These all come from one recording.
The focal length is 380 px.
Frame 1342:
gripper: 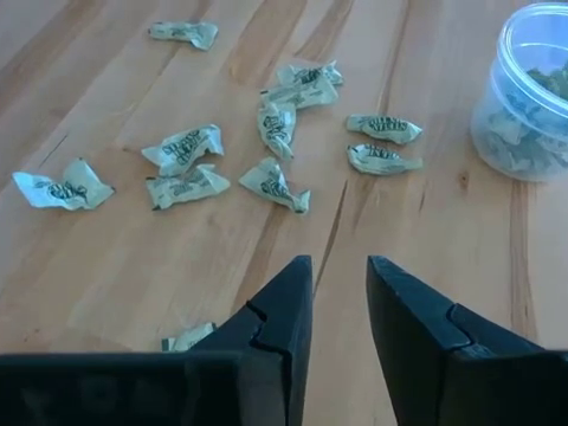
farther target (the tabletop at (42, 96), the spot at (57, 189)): The tabletop at (42, 96).
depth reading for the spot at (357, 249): 25 cm.
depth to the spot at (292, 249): 25 cm.
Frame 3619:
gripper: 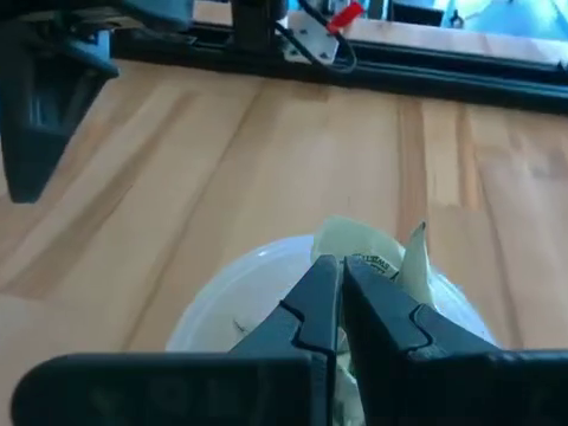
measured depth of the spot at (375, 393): 7 cm.
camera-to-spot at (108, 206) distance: 28 cm.
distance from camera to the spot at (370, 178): 30 cm.
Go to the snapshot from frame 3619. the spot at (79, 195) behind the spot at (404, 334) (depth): 23 cm.
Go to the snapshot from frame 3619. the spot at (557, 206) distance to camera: 27 cm.
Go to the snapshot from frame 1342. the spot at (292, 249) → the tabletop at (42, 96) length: 24 cm.
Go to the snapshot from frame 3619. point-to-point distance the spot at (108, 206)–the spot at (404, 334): 26 cm.
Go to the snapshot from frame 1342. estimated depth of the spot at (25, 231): 26 cm.
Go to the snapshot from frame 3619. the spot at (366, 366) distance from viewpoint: 8 cm.
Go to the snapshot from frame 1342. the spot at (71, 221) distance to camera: 26 cm.
